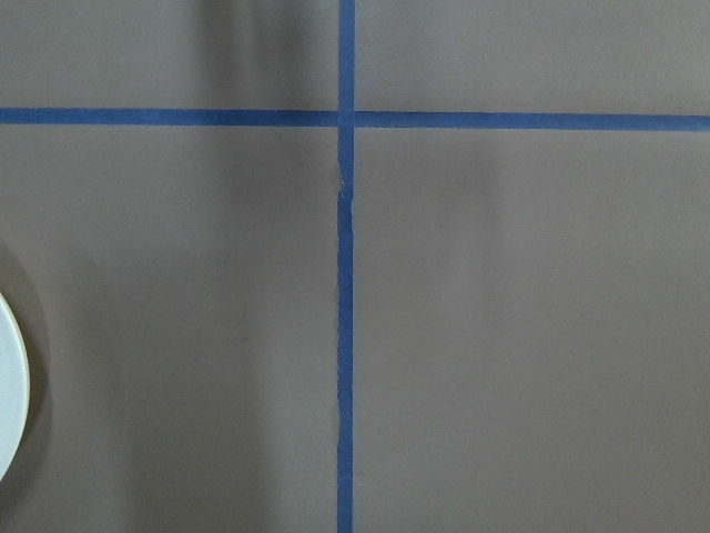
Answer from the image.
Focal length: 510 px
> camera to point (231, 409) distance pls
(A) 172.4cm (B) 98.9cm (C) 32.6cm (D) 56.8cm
C
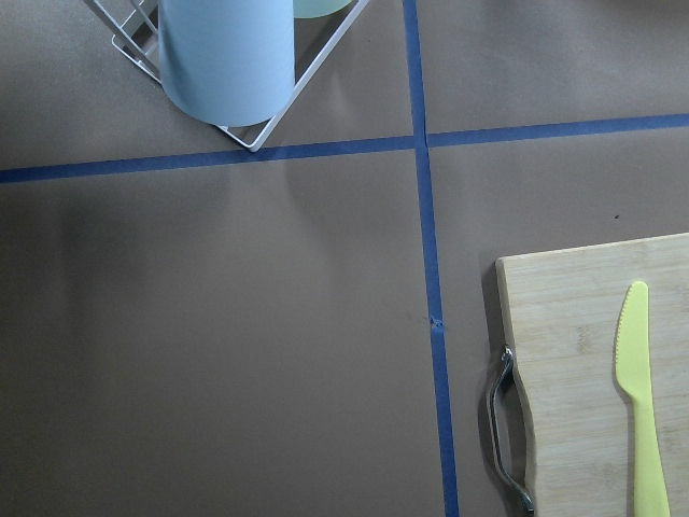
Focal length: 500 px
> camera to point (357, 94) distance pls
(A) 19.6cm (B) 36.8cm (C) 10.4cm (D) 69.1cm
B
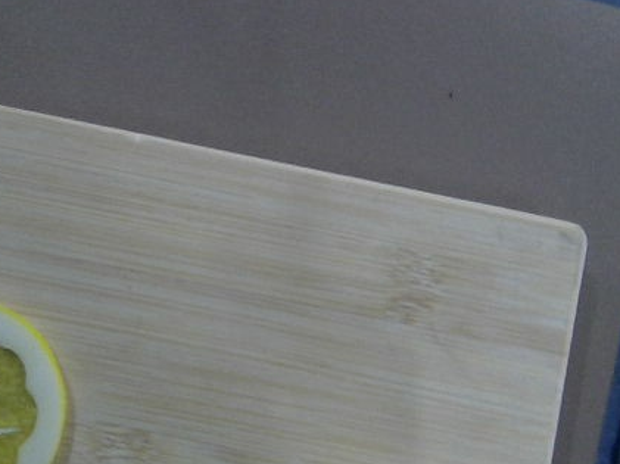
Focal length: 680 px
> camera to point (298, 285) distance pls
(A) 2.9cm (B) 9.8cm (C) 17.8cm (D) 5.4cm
C
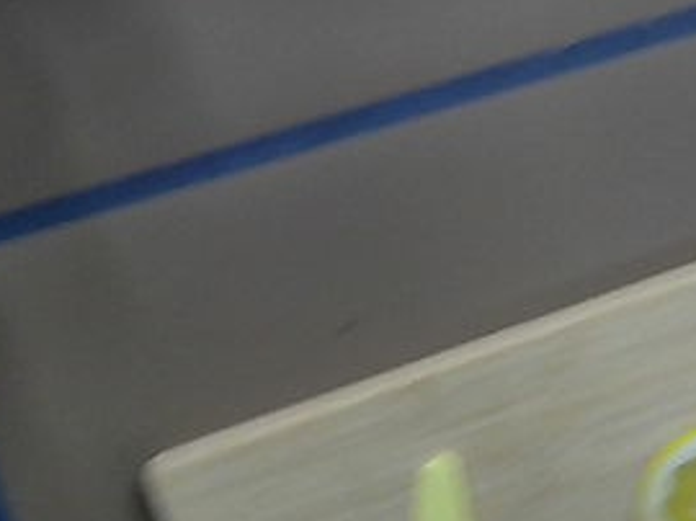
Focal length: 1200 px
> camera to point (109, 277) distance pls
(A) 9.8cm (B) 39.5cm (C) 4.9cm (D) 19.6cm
B
